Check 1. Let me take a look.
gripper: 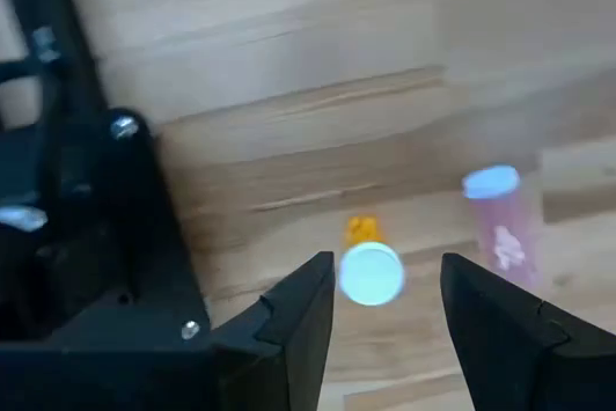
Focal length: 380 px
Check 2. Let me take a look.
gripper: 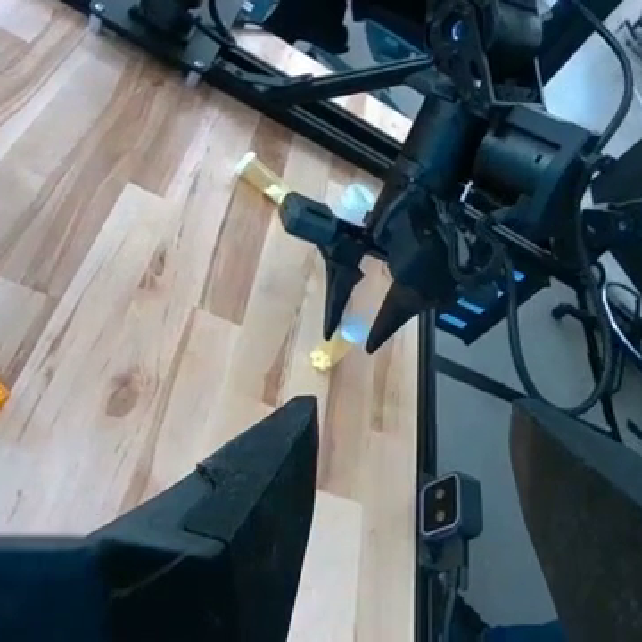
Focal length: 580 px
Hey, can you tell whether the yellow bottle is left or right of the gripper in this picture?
left
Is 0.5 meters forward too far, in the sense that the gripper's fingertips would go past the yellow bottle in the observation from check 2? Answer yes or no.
yes
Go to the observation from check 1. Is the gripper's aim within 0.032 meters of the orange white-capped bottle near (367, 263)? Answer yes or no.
yes
